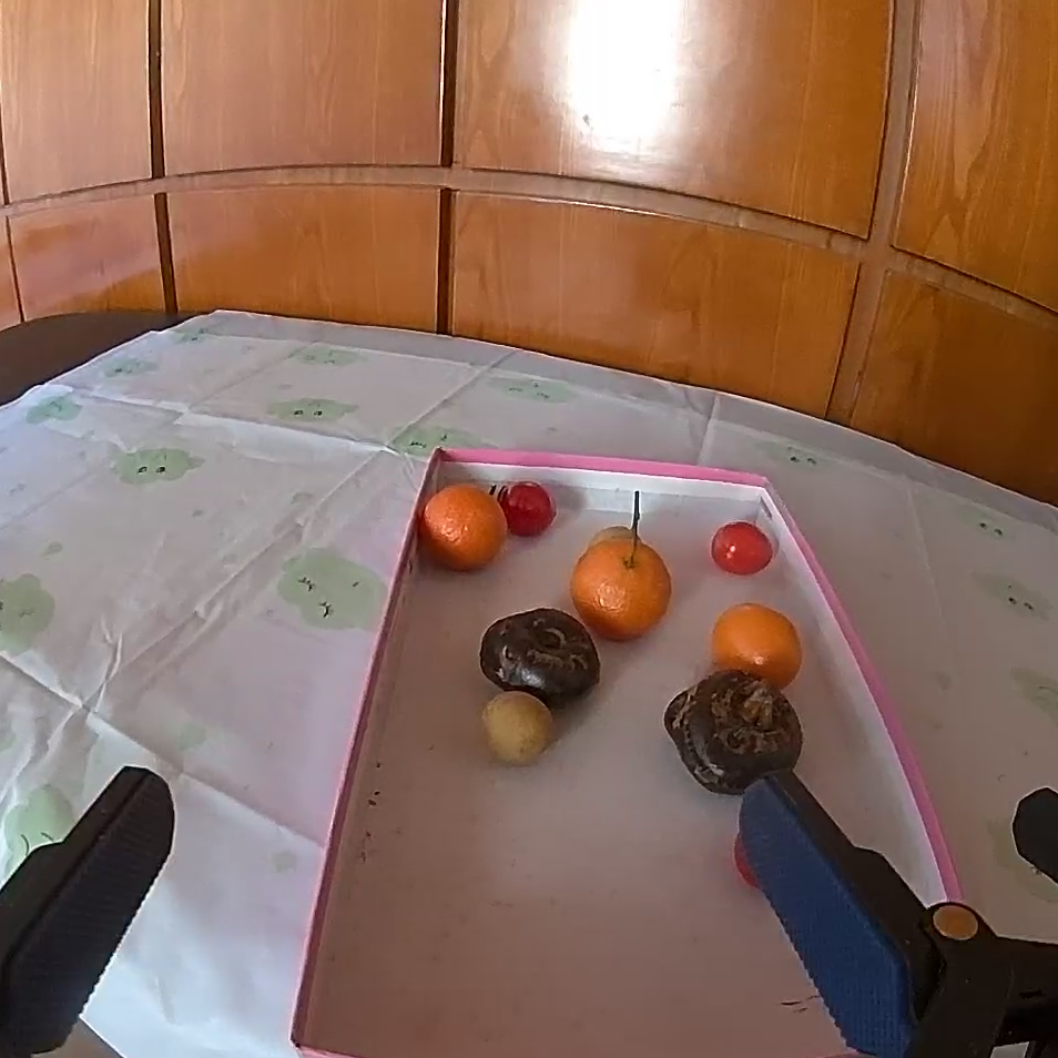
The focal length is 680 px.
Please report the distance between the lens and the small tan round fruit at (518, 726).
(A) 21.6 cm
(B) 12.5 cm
A
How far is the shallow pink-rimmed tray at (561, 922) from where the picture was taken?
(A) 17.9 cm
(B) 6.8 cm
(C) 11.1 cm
A
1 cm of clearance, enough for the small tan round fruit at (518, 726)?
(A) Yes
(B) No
B
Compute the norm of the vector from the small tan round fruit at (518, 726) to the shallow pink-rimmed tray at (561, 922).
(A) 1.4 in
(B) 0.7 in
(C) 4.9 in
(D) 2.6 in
D
